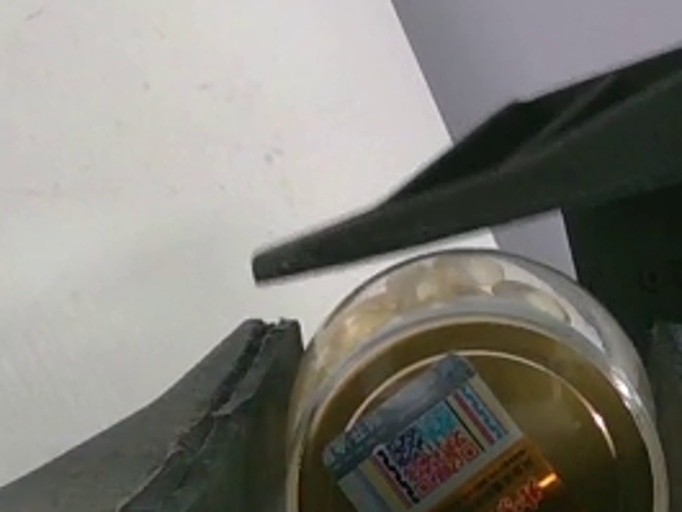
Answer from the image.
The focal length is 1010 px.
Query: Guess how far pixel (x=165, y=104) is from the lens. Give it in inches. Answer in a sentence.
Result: Pixel (x=165, y=104) sits 18.4 in from the camera.
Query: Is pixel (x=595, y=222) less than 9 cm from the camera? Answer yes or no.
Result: no
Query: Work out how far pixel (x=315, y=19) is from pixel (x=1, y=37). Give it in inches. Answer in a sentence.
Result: As the crow flies, pixel (x=315, y=19) to pixel (x=1, y=37) is 8.2 in.
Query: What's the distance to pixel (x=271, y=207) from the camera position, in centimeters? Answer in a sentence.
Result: The z-distance from the camera to pixel (x=271, y=207) is 50.1 cm.
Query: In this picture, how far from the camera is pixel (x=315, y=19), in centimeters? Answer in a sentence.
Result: Relative to the camera, pixel (x=315, y=19) sits at a depth of 57.6 cm.
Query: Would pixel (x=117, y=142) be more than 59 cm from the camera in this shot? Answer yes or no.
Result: no
